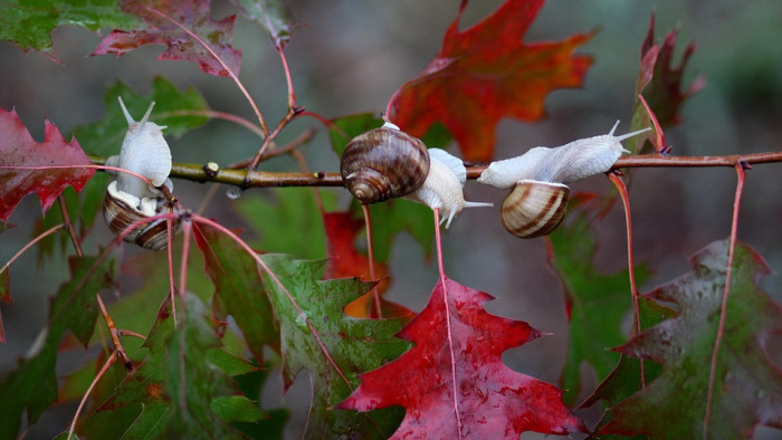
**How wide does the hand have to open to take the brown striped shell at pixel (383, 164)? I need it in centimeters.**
~2.9cm.

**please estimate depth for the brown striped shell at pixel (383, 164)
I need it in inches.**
~10.4in.

